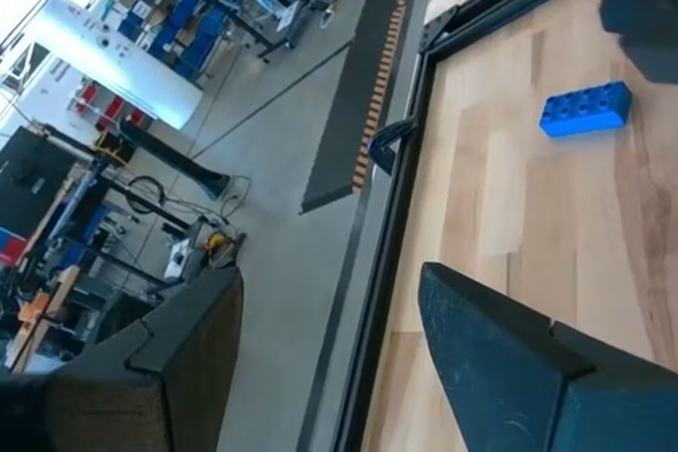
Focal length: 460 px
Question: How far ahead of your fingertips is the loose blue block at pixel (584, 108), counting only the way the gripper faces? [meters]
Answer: 0.294 m

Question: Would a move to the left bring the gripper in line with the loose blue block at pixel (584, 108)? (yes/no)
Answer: no

